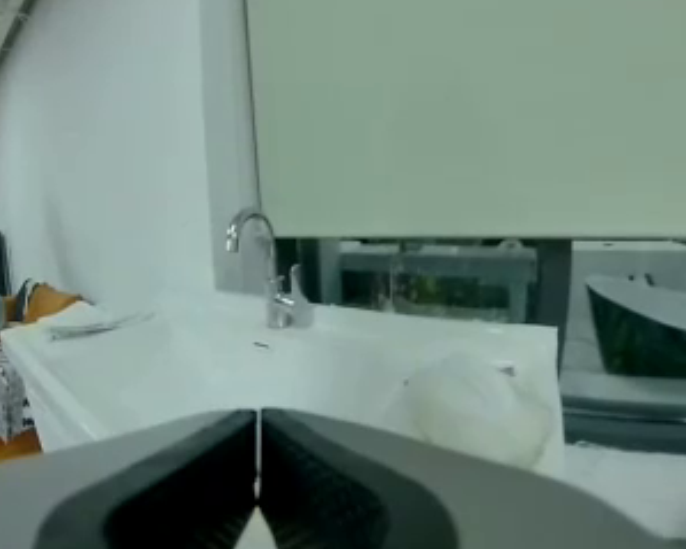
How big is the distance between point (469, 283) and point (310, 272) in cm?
61.0

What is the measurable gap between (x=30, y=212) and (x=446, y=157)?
7.799 ft

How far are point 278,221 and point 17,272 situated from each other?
2645 millimetres

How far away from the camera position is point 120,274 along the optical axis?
1.124 meters

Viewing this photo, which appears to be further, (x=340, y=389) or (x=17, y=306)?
(x=17, y=306)

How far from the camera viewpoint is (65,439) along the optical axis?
501mm

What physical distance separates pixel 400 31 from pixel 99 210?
4.051 ft

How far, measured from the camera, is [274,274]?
69.4cm

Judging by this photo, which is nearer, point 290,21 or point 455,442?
point 455,442

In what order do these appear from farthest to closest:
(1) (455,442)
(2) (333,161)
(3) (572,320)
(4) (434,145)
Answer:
(3) (572,320) > (2) (333,161) > (4) (434,145) > (1) (455,442)

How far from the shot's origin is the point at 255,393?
2.221 ft

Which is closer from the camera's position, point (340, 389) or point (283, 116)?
point (340, 389)

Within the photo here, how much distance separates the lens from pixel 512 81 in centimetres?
62.9

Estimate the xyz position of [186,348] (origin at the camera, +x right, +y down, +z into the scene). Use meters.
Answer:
(-0.368, 0.185, 0.770)

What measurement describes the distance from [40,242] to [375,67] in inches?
83.90

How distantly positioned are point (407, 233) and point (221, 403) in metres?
0.554

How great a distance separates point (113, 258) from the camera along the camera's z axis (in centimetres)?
113.1

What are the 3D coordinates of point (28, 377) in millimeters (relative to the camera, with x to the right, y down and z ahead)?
(-527, 200, 436)

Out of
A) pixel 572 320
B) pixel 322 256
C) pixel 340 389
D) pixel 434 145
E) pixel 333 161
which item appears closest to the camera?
pixel 340 389

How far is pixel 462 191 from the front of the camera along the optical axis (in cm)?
72.8

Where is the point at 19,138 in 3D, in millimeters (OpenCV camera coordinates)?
(-2206, -912, 1603)

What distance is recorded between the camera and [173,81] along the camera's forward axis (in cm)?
82.0

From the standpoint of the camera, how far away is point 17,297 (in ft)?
5.664
